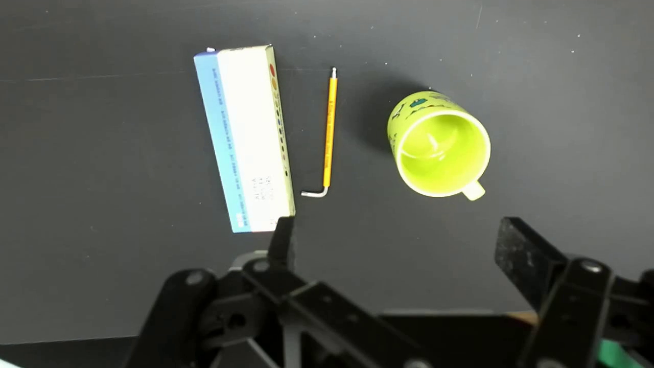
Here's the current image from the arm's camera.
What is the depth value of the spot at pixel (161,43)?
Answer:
40.7 cm
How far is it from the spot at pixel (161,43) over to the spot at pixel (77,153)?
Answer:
18.2 cm
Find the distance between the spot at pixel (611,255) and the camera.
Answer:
50.2 cm
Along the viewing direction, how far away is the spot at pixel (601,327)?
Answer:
8.4 cm
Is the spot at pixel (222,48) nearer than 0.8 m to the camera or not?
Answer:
Yes
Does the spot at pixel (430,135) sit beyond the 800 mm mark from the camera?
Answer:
No
